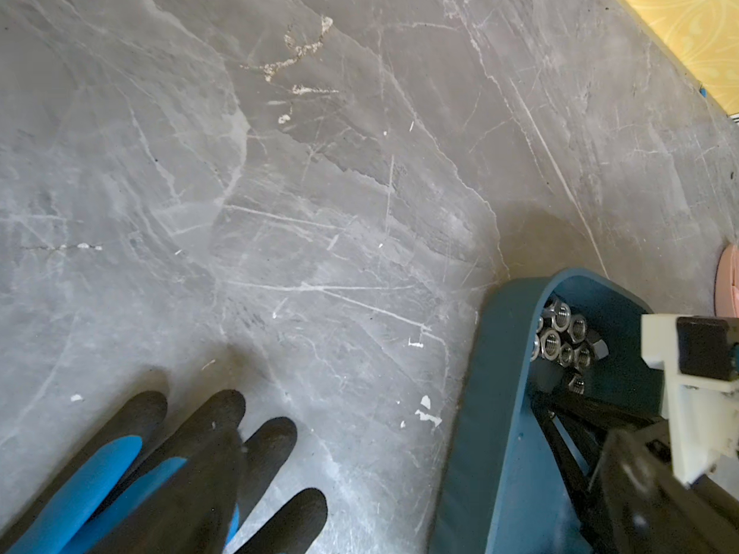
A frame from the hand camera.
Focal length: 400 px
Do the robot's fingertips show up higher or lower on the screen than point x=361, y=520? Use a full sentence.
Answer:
In the shot, the robot's fingertips appear higher than point x=361, y=520.
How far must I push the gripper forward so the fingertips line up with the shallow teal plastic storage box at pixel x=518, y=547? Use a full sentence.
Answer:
The fingertips would draw level with the shallow teal plastic storage box at pixel x=518, y=547 after a forward move of 10.9 cm.
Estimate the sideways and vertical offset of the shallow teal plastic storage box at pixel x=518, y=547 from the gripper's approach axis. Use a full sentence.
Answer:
In the gripper's own frame, pointing the fingers straight at the shallow teal plastic storage box at pixel x=518, y=547 calls for a shift of 8.0 cm to the right and 26.3 cm down.
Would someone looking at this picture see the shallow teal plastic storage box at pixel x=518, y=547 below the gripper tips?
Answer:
Yes.
